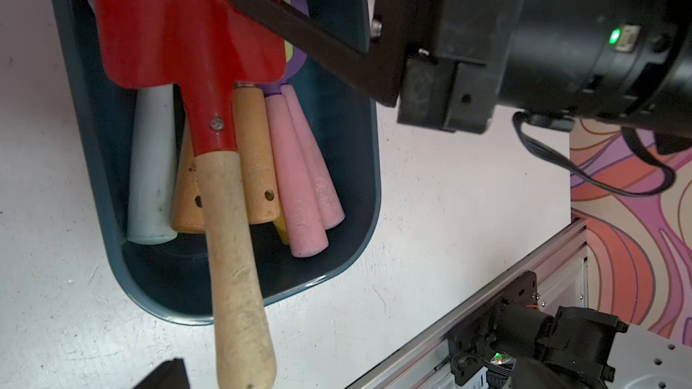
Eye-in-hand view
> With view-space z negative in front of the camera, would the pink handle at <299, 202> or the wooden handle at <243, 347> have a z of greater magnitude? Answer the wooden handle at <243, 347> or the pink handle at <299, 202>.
The pink handle
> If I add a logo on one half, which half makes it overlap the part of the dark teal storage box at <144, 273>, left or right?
Left
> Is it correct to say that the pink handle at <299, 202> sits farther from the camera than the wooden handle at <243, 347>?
Yes
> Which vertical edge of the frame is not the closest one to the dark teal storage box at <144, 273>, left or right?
Right
